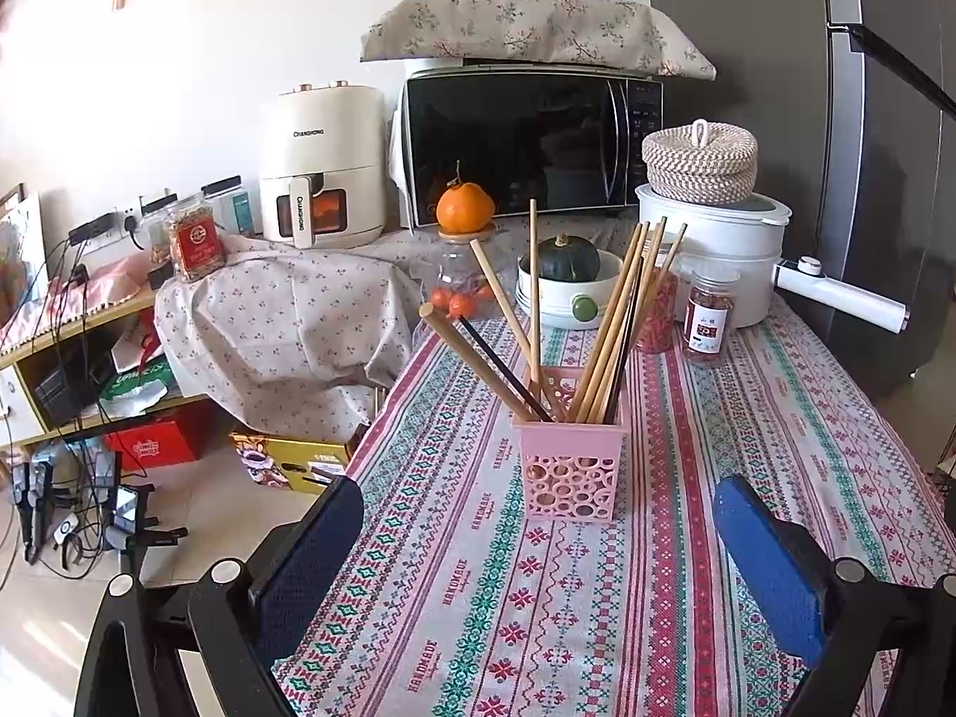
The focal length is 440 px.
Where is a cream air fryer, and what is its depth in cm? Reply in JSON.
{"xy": [323, 168], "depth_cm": 60.8}
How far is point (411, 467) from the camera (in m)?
0.383
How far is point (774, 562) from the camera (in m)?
0.077
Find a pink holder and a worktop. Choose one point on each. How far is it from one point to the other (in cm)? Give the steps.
Pink holder: at (573, 468), depth ≈ 30.1 cm
Worktop: at (788, 408), depth ≈ 44.2 cm
Difference across the image ≈ 26.3 cm
Depth difference = 44.2 - 30.1 = 14.1 cm
Total distance = sqrt(difference across the image^2 + depth difference^2) = sqrt(26.3^2 + 14.1^2) = 29.8 cm
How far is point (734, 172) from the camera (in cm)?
47.6
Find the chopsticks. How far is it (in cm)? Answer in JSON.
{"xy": [612, 323], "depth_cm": 32.0}
